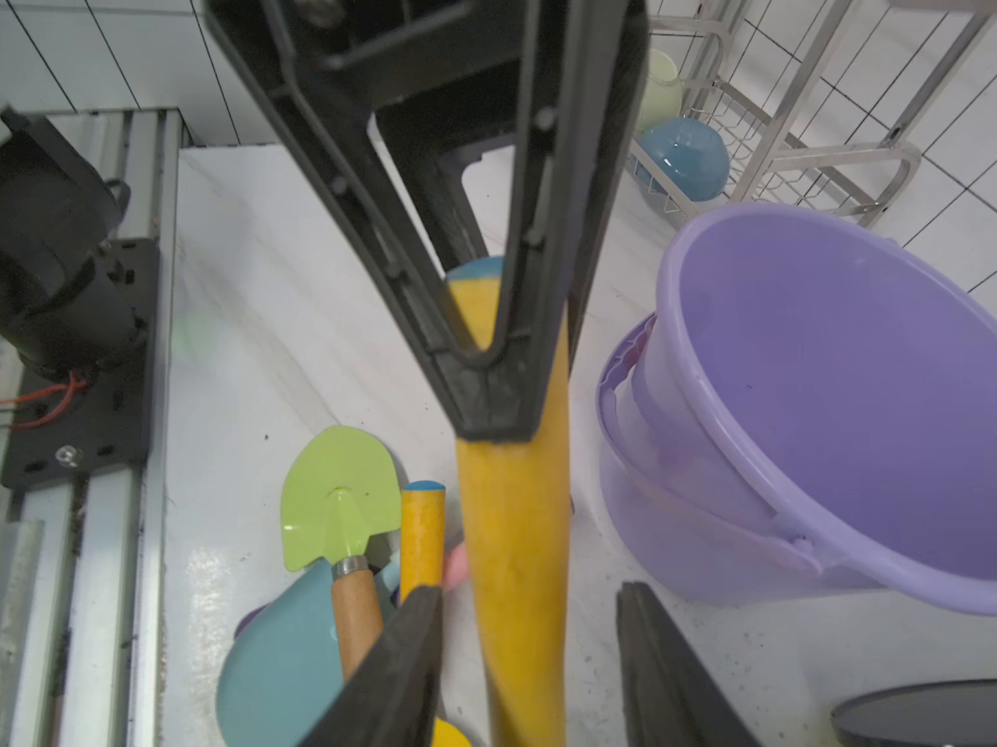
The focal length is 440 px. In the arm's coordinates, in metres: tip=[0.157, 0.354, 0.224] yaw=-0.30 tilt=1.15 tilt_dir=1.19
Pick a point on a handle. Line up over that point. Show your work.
Handle: at (356, 602)
Going straight down, the gripper lands at: (462, 686)
Offset right in the picture ≈ -0.063 m
Offset up in the picture ≈ 0.030 m
Picture right, in the arm's axes = (cos(yaw), sin(yaw)) = (cos(-0.30), sin(-0.30)) = (0.955, -0.296)
Picture up, in the arm's axes = (-sin(yaw), cos(yaw)) = (0.296, 0.955)
Move = offset right × picture right + offset up × picture up = -0.063 × (0.955, -0.296) + 0.030 × (0.296, 0.955) = (-0.051, 0.047) m
Target = tip + move = (0.157, 0.354) + (-0.051, 0.047) = (0.106, 0.401) m
Length of the move = √((-0.051)² + 0.047²) = 0.069 m
Lined up to begin with (within 0.02 m)? 0.069 ≥ 0.02, so no
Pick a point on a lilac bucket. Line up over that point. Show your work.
Lilac bucket: at (844, 437)
Going straight down, the gripper lands at: (462, 686)
Offset right in the picture ≈ 0.254 m
Offset up in the picture ≈ 0.138 m
Picture right, in the arm's axes = (cos(yaw), sin(yaw)) = (cos(-0.30), sin(-0.30)) = (0.955, -0.296)
Picture up, in the arm's axes = (-sin(yaw), cos(yaw)) = (0.296, 0.955)
Move = offset right × picture right + offset up × picture up = 0.254 × (0.955, -0.296) + 0.138 × (0.296, 0.955) = (0.283, 0.057) m
Target = tip + move = (0.157, 0.354) + (0.283, 0.057) = (0.440, 0.411) m
Length of the move = √(0.283² + 0.057²) = 0.289 m
Lined up to begin with (within 0.02 m)? 0.289 ≥ 0.02, so no
